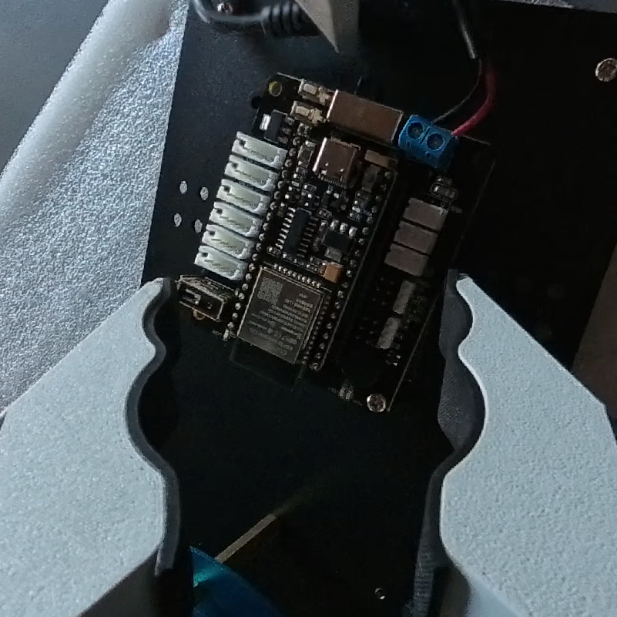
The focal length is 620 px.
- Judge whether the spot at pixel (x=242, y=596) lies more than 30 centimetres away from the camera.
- no
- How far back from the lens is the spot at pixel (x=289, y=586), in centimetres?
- 19.0 centimetres or so.
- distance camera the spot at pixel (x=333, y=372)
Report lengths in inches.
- It's roughly 6.0 inches from the lens.
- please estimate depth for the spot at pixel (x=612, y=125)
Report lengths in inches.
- 5.6 inches or so.
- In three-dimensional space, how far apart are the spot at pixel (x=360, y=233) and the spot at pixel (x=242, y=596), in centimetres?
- Around 9.0 centimetres, point to point.
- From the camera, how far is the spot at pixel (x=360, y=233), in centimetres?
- Maybe 14.0 centimetres.
